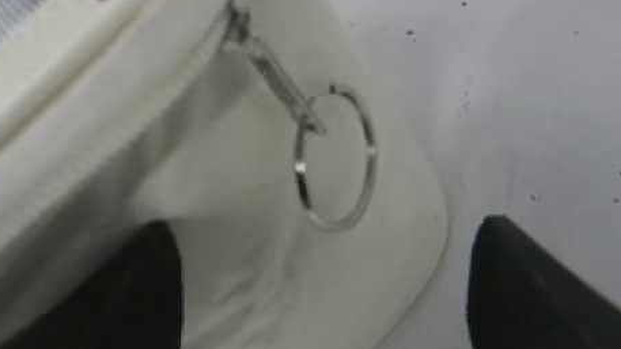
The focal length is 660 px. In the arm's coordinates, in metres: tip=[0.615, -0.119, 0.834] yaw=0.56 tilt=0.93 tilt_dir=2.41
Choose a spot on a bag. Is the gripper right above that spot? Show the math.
Bag: at (125, 59)
Going straight down, the gripper lands at: (428, 346)
Offset right in the picture: about -0.012 m
Offset up in the picture: about 0.020 m
Picture right, in the arm's axes = (cos(yaw), sin(yaw)) = (cos(0.56), sin(0.56)) = (0.847, 0.531)
Picture up, in the arm's axes = (-sin(yaw), cos(yaw)) = (-0.531, 0.847)
Move = offset right * picture right + offset up * picture up = -0.012 * (0.847, 0.531) + 0.020 * (-0.531, 0.847) = (-0.021, 0.011) m
Goal = tip + move = (0.615, -0.119) + (-0.021, 0.011) = (0.594, -0.108) m
Length of the move = sqrt((-0.021)^2 + 0.011^2) = 0.024 m
Lined up (within 0.02 m)? 0.024 >= 0.02, so no
